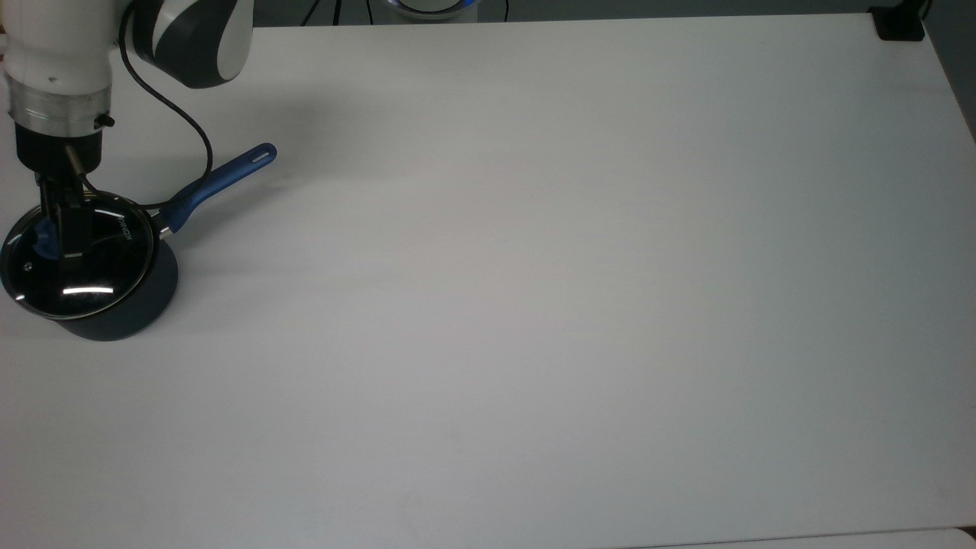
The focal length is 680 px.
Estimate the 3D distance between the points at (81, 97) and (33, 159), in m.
0.09
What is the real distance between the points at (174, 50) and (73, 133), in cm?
12.5
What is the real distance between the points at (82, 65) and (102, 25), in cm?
4.1
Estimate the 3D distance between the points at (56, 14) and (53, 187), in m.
0.20
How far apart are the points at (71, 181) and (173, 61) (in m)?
0.17
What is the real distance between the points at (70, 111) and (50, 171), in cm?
7.8
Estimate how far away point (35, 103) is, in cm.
61.1
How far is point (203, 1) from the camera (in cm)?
63.1
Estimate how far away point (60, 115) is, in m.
0.62
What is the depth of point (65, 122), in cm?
63.1
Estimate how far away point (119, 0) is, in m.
0.63
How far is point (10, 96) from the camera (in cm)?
61.5
